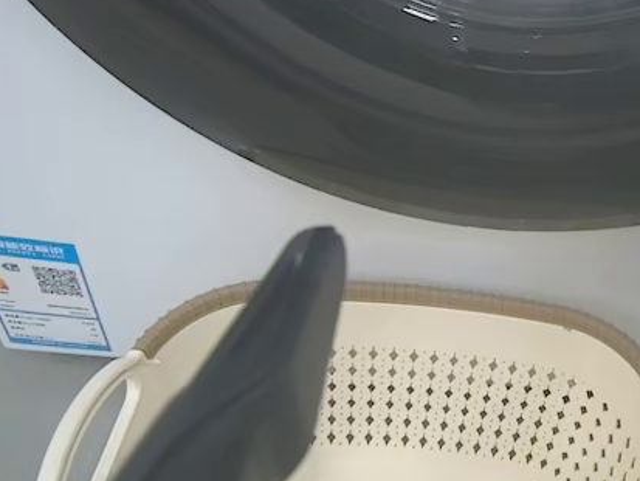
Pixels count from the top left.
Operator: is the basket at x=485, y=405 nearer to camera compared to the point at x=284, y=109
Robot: No
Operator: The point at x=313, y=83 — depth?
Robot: About 32 centimeters
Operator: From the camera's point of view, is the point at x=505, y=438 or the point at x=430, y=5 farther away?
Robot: The point at x=505, y=438
